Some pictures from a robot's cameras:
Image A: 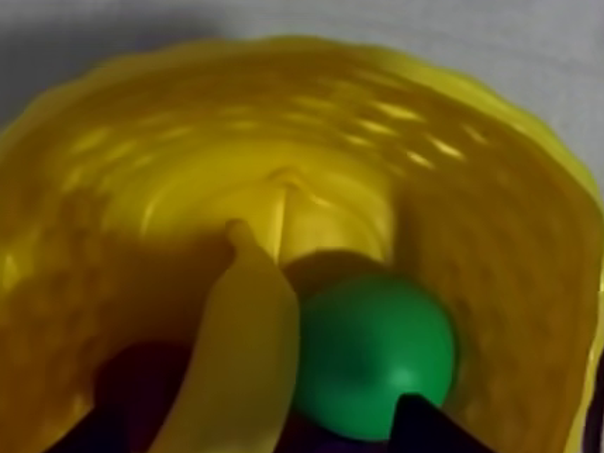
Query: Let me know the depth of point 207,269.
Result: Approximately 23.5 cm
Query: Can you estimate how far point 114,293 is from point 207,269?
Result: Approximately 4.2 cm
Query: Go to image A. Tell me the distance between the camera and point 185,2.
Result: Approximately 23.7 cm
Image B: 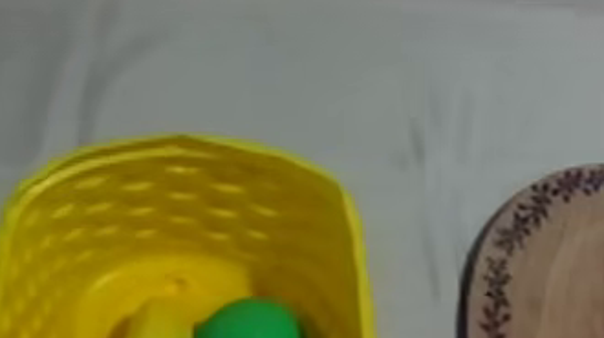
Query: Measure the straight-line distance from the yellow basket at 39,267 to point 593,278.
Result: Approximately 38.0 cm
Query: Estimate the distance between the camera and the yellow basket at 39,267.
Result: Approximately 37.7 cm
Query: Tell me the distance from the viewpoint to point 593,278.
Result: Approximately 48.6 cm
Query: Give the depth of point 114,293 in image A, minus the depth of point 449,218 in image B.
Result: -28.3 cm
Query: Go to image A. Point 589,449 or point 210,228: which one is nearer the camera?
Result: Point 210,228
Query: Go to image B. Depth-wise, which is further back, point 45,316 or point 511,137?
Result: Point 511,137
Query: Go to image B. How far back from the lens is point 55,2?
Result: Approximately 59.0 cm
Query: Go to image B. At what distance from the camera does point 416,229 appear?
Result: Approximately 50.0 cm
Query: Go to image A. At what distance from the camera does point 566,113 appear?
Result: Approximately 26.4 cm
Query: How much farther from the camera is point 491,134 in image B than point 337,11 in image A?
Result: 31.6 cm
